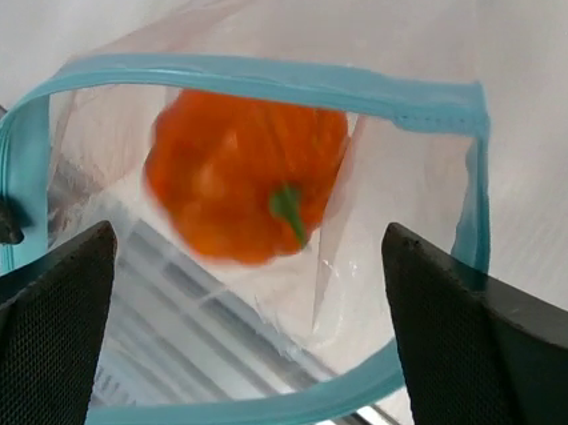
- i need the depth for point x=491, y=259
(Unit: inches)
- It's roughly 12.2 inches from the lens.
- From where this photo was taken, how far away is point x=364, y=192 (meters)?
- Depth: 0.344 meters.
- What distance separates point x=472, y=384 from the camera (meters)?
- Around 0.093 meters.
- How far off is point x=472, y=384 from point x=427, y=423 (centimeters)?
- 2.5 centimeters or so.
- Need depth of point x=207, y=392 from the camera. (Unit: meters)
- About 0.394 meters.
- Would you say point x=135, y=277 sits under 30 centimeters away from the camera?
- no
